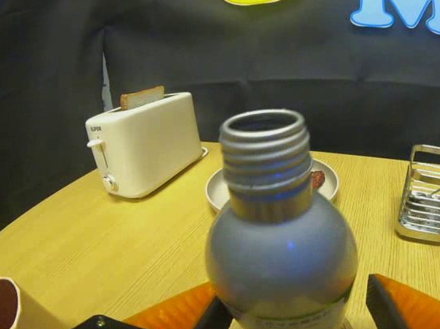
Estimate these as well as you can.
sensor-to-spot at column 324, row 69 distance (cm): 53.9
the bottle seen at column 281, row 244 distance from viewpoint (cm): 7.4
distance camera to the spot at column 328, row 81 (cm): 54.4
